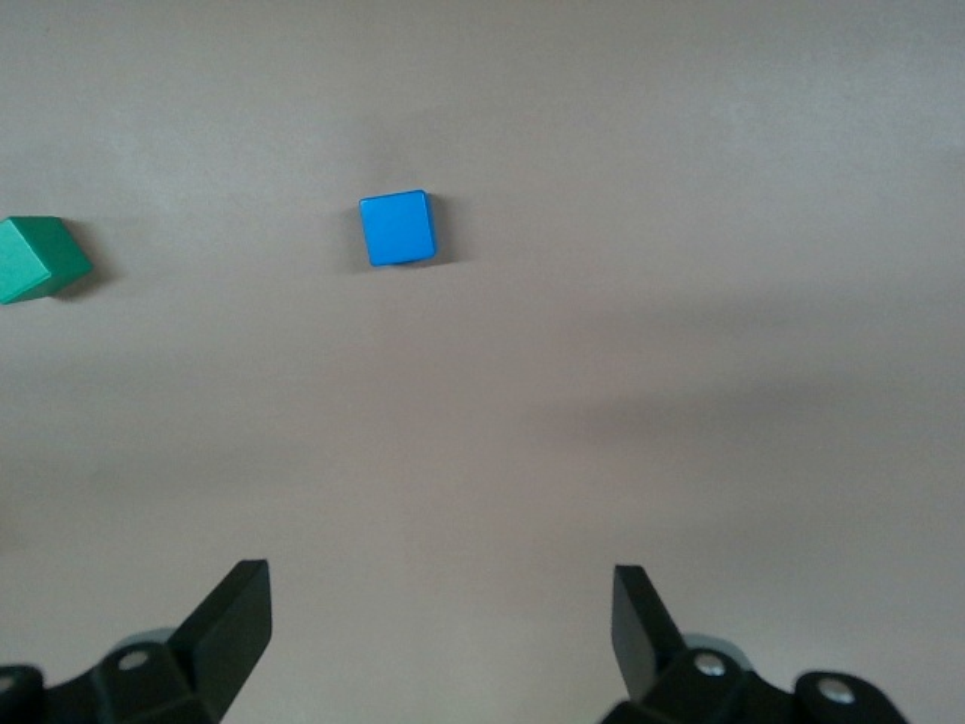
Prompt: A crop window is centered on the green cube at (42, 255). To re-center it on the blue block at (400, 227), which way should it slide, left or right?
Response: right

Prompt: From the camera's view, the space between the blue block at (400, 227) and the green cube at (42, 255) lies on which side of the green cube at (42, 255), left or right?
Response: right

